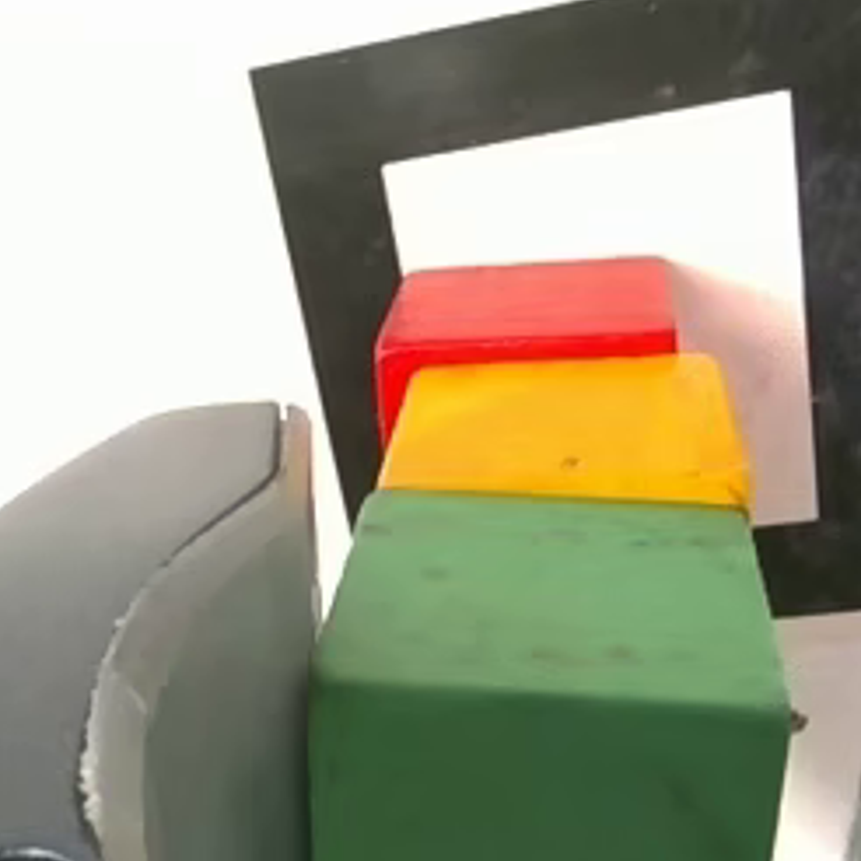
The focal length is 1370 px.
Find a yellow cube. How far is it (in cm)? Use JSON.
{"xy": [554, 425], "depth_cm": 16.3}
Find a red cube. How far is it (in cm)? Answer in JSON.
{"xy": [554, 309], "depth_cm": 19.4}
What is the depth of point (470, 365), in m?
0.185
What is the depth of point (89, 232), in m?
0.230
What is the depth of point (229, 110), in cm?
21.6
